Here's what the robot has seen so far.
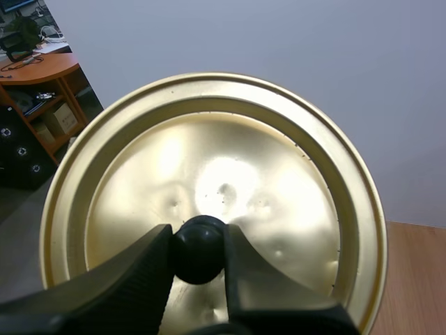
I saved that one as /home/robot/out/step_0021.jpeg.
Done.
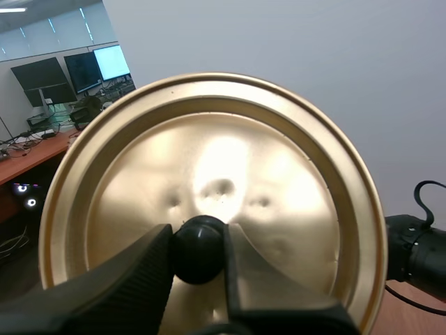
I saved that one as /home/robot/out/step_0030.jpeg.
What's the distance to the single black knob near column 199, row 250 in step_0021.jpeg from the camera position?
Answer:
roughly 11.6 centimetres
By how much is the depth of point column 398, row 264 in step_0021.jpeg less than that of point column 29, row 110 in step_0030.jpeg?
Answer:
194.5 centimetres
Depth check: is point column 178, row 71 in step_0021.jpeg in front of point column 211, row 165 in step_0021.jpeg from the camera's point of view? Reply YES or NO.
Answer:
NO
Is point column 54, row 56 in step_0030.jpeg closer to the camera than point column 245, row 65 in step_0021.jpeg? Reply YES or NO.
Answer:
NO
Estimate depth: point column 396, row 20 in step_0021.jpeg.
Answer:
roughly 33.3 centimetres
